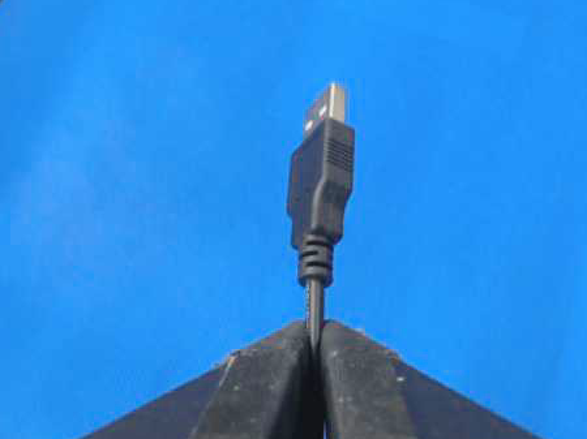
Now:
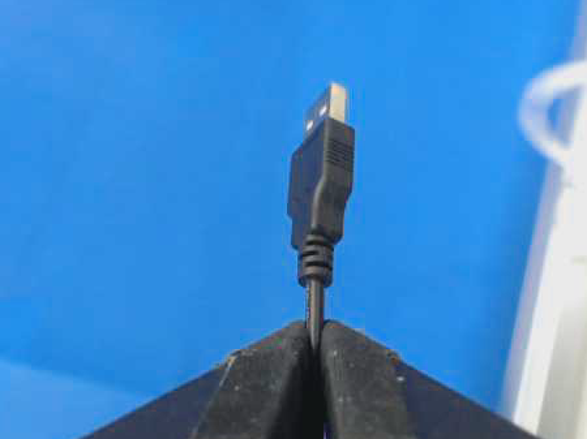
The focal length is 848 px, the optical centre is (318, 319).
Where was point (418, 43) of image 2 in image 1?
[535, 312]
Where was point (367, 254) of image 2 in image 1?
out of view
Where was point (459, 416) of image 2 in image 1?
on the gripper
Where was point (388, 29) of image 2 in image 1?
[503, 292]
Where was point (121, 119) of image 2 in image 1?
hidden
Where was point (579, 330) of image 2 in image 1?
out of view
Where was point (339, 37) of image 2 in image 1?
[450, 299]
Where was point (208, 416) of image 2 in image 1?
on the gripper
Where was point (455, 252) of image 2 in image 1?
out of view
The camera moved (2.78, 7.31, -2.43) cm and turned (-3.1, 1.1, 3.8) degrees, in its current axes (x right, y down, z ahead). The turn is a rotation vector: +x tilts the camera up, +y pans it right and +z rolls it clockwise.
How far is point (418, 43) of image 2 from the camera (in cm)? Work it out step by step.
In image 1: (535, 312)
Lens distortion: small
Without the rotation = (535, 312) rotated by (3.1, -1.1, -3.8) degrees = (516, 252)
Disparity in y = 252 - 43 = 209 px
Pixels from centre = 252 - 319 = -67 px
Depth = (focal length * move down - pixels from centre * move ahead) / disparity = (848 * 7.31 - (-67) * (-2.43)) / 209 = (6198.88 - 162.81) / 209 = 6036.07 / 209 = 28.9 cm
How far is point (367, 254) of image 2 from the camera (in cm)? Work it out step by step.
In image 1: out of view, so can't triangulate
Depth by eye ≈ 26.0 cm
